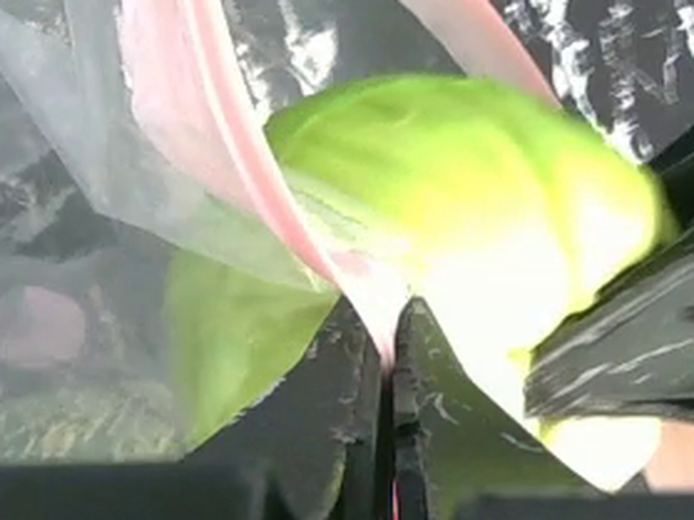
Tell me the distance from the viewpoint to point column 513, row 349. Measure in centimetres.
17.1
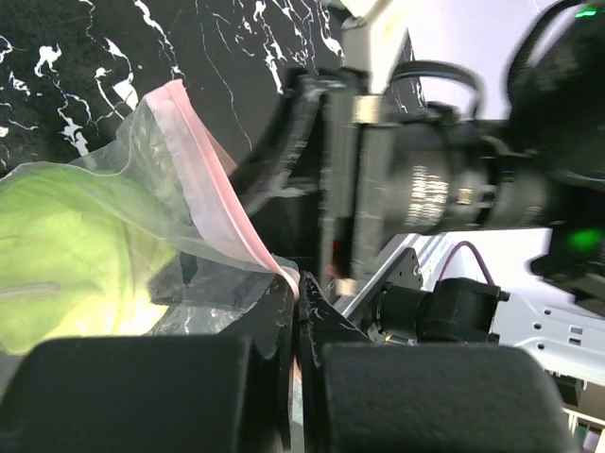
Tell me the distance from the viewpoint to point column 573, row 243. Measure in centimetres.
17.1
